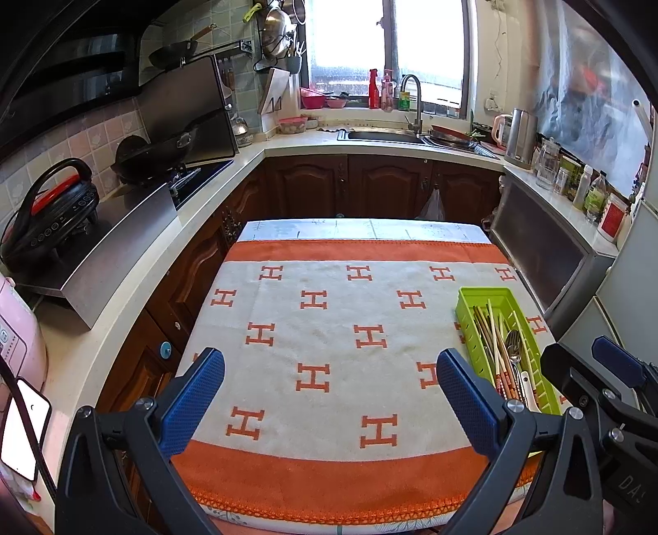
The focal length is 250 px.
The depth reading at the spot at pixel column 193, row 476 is 218 mm.
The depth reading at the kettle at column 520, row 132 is 760 mm.
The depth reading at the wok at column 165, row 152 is 566 mm.
